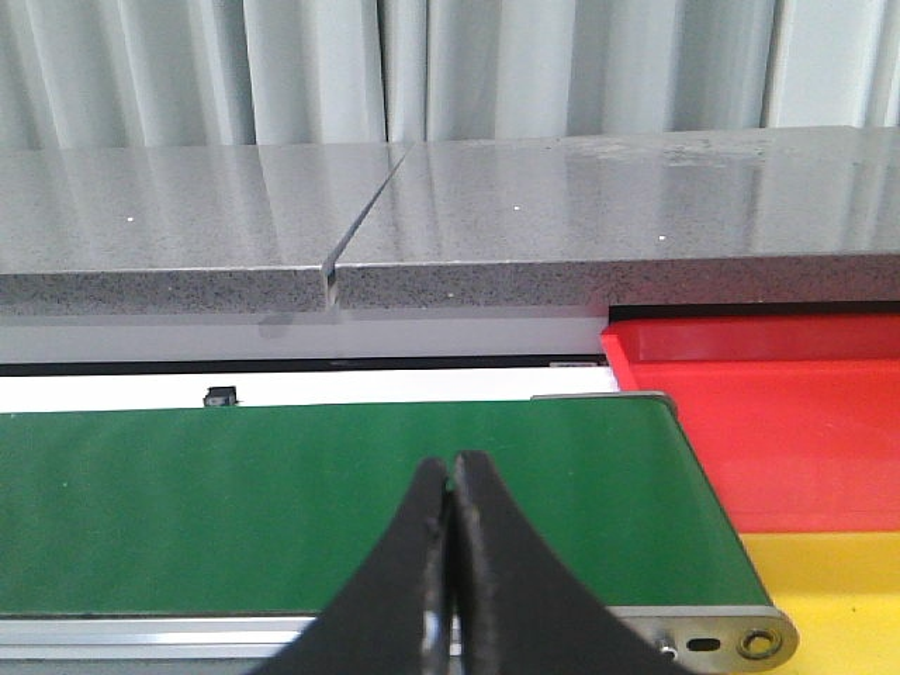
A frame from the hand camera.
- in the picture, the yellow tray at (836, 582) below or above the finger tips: below
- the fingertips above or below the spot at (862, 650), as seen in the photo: above
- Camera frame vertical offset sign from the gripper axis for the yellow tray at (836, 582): down
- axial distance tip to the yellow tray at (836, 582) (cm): 17.5
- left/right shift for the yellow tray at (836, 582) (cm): right 18.4
